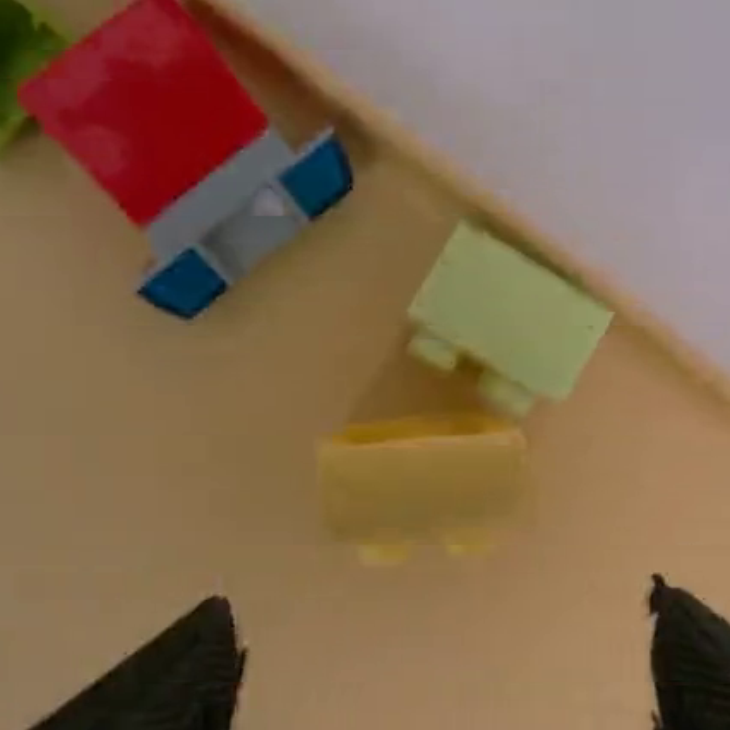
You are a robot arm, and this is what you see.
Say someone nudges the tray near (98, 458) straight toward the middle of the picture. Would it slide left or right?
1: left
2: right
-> 2: right
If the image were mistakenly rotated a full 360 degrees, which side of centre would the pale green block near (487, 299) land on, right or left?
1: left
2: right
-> 2: right
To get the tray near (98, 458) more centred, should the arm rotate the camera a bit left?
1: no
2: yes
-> 2: yes
